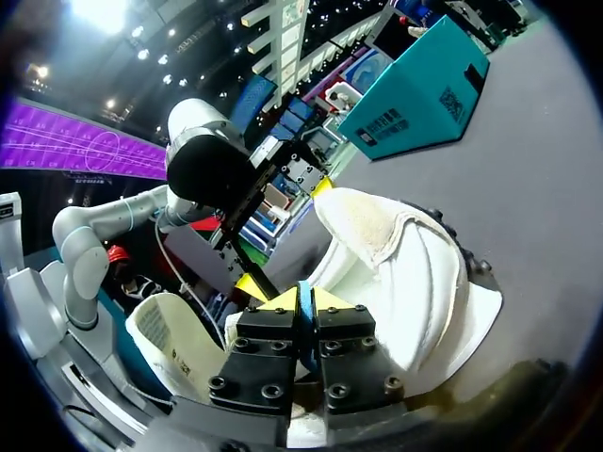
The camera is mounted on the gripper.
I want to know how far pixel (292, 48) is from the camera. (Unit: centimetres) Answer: 609.0 centimetres
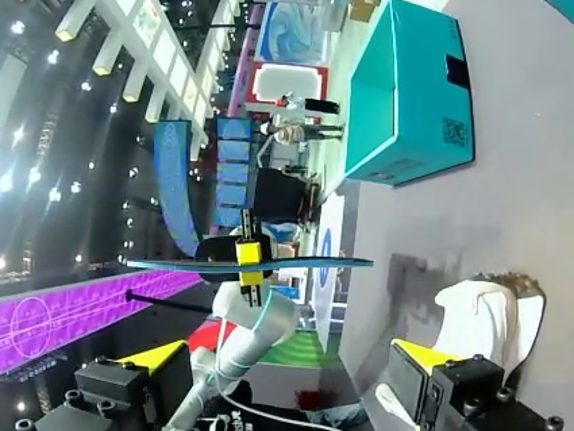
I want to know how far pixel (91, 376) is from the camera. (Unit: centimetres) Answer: 6.6 centimetres
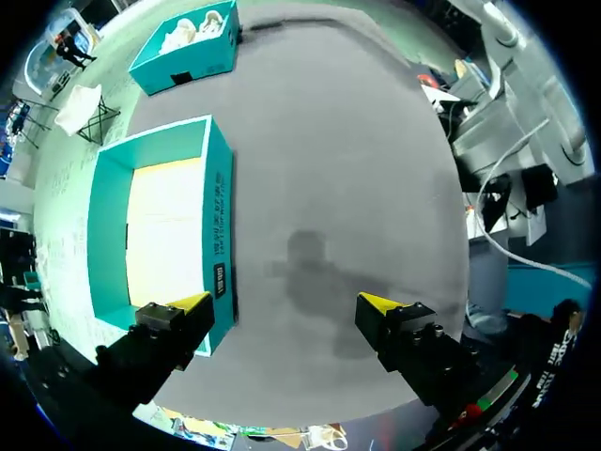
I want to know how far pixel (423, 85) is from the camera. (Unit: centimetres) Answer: 71.0 centimetres
